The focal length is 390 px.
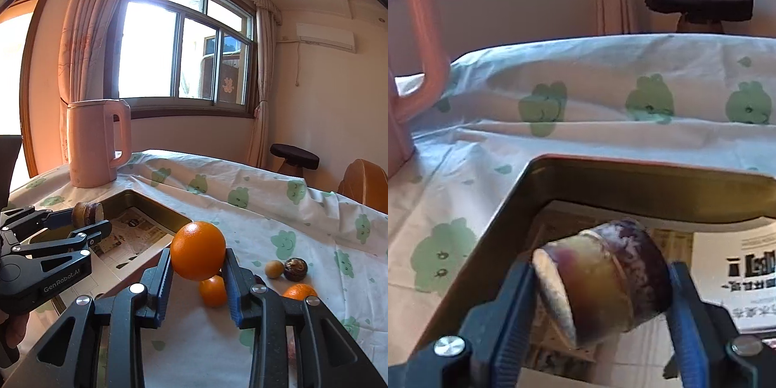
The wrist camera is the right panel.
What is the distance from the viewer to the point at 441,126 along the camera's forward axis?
1.194ft

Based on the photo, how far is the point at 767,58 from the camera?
0.330 m

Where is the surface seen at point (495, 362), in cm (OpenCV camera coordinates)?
(-1.9, 3.6, 7.6)

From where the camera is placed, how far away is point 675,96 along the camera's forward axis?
33.3 centimetres

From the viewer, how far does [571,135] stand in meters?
0.323

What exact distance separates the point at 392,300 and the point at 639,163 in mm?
165

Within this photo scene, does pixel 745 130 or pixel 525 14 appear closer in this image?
pixel 745 130

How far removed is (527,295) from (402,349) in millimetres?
119

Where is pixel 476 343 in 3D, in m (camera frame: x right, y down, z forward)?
(-0.024, 0.035, 0.083)

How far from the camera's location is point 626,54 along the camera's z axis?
0.349 metres

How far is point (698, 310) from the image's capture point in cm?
9.1

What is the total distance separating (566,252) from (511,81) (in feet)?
0.936

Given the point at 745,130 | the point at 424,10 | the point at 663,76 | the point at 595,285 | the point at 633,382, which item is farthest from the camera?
the point at 663,76

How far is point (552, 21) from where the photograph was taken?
178.4cm

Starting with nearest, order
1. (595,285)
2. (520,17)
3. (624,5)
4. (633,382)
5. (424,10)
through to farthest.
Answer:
(595,285), (633,382), (424,10), (520,17), (624,5)

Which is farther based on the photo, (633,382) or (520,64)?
(520,64)

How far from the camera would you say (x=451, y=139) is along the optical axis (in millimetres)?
344

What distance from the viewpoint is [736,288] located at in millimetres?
190

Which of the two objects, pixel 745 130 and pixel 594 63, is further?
pixel 594 63

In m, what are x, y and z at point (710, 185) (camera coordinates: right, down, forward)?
(0.072, -0.004, 0.209)

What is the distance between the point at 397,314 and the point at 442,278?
0.117ft

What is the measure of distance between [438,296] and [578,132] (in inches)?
7.11

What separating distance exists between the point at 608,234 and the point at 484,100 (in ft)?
0.929
